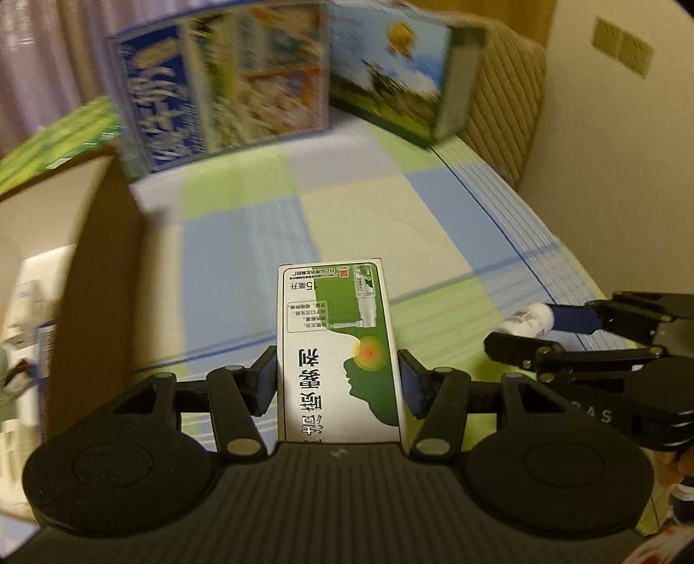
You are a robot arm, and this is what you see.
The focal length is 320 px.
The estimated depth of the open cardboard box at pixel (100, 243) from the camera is 0.220 m.
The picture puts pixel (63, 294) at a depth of 0.156 m.
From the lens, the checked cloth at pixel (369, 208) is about 0.367 m away.
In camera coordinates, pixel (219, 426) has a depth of 0.067 m.
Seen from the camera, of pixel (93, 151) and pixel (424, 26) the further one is pixel (424, 26).
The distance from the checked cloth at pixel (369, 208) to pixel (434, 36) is 0.249 m.
